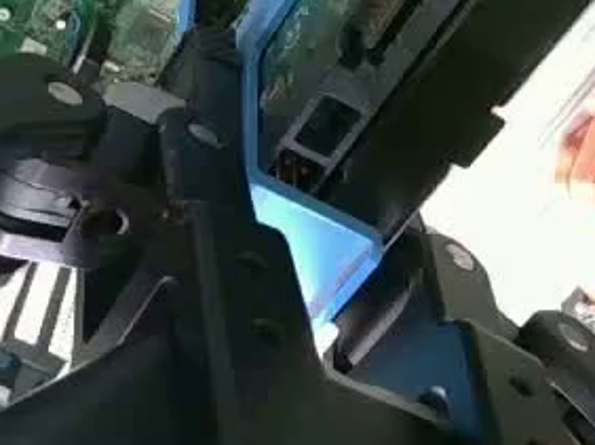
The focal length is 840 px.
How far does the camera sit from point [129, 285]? 104 millimeters.
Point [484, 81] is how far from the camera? 119 millimeters.
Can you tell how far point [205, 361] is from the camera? 75 millimeters.
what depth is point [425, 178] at 128 millimeters.
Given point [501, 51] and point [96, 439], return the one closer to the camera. Point [96, 439].
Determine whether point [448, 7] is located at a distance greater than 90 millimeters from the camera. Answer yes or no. Yes.
